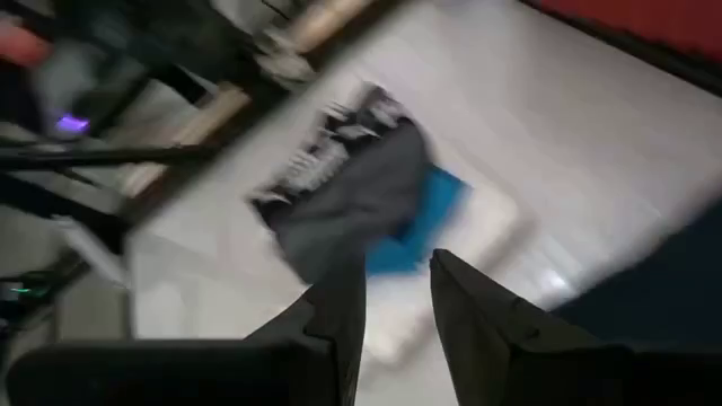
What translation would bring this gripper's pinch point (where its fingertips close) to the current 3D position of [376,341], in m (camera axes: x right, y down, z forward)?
(0.003, 0.108, 0.229)

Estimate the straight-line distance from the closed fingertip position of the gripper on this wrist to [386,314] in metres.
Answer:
0.251

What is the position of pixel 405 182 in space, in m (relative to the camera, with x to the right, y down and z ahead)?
(0.040, -0.021, 0.333)

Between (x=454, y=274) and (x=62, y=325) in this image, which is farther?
(x=62, y=325)

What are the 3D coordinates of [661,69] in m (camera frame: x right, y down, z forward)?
(0.304, -0.137, 0.367)

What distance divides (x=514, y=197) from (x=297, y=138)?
1.140ft

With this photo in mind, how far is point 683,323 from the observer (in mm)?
268

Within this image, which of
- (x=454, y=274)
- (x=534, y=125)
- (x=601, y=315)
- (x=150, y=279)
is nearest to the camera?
(x=454, y=274)

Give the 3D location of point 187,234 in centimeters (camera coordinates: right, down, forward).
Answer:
(-28.4, 4.8, 59.6)

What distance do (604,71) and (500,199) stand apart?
184mm

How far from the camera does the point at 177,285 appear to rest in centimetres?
54.8

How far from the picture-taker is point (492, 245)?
0.362 meters

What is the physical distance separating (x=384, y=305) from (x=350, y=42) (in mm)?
471

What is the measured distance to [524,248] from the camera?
34.7cm

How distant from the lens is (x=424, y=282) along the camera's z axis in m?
0.345

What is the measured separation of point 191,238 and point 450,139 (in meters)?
0.428

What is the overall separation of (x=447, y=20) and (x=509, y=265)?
1.305ft

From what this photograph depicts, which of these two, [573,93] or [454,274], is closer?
[454,274]

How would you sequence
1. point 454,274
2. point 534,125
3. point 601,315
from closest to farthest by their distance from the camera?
point 454,274, point 601,315, point 534,125

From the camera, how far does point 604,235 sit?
321mm

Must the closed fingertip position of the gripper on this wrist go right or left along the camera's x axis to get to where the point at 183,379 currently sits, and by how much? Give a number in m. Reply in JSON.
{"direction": "left", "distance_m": 0.028}

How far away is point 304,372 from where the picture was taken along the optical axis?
1.55 inches

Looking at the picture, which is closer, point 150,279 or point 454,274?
point 454,274

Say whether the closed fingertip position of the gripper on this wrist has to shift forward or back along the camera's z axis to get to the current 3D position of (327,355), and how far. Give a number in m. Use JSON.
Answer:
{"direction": "back", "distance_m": 0.057}

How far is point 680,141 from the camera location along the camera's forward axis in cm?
32.7

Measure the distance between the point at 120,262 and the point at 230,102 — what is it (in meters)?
0.336

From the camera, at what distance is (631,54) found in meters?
0.389
